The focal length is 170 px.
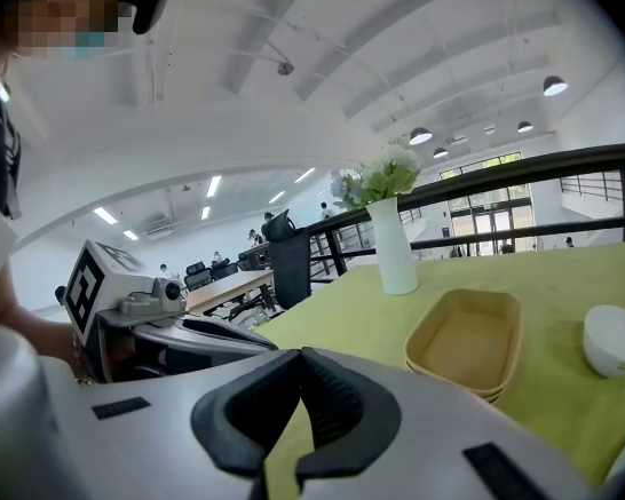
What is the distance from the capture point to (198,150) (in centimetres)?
183.9

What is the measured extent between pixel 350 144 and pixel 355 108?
2.988ft

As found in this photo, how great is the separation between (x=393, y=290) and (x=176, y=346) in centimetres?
43.9

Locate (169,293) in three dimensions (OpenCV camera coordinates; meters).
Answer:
(-0.136, 0.040, 0.132)

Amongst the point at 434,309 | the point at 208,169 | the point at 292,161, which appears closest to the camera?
the point at 434,309

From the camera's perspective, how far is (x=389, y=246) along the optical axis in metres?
0.396

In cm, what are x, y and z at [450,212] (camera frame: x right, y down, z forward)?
(446.4, -127.4, 477.6)

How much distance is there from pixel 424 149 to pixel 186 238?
7524 millimetres

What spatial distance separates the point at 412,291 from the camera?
38.7 centimetres

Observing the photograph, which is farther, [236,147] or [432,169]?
[432,169]

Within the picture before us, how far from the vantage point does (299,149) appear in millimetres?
2913

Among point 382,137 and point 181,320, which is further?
point 382,137

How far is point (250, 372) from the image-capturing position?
2.66 inches

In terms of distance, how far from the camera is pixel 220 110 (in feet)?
6.651

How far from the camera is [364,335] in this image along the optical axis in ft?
0.980

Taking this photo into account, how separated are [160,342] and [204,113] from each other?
3084mm

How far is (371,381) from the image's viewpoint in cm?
6.2
